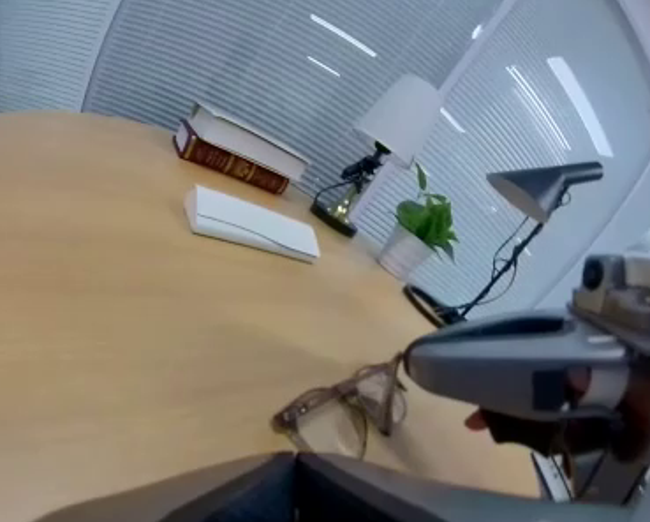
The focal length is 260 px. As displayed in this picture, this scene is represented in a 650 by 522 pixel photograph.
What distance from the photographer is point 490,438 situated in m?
0.259

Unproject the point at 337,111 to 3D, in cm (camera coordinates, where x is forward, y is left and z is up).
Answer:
(85.4, -4.8, 48.9)

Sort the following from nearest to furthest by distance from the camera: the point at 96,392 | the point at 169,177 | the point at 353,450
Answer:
1. the point at 96,392
2. the point at 353,450
3. the point at 169,177

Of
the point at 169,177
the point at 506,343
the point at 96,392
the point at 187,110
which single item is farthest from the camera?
the point at 187,110

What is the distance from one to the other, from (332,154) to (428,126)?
0.398m

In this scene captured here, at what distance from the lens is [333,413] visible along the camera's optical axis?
0.152 metres

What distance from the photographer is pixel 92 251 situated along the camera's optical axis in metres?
0.139

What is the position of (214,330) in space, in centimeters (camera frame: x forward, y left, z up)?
(15.1, 6.9, -4.2)

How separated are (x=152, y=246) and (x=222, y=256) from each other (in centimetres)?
6.4

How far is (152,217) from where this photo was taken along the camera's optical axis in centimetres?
21.6

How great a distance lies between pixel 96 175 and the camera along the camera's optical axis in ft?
0.720

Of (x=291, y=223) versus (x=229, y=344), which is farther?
(x=291, y=223)

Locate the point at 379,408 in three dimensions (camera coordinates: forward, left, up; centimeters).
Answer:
(18.1, -4.5, -11.0)

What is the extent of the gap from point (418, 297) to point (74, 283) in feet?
1.966

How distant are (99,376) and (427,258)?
608 millimetres

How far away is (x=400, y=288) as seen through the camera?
0.552 metres

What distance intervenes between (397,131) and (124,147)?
502 millimetres

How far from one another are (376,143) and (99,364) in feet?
2.080

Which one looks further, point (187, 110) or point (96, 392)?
point (187, 110)

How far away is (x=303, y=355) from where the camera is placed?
0.184m

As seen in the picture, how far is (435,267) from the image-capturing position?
43.49 inches

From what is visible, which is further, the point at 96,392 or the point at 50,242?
the point at 50,242

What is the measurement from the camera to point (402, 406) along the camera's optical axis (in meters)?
0.205
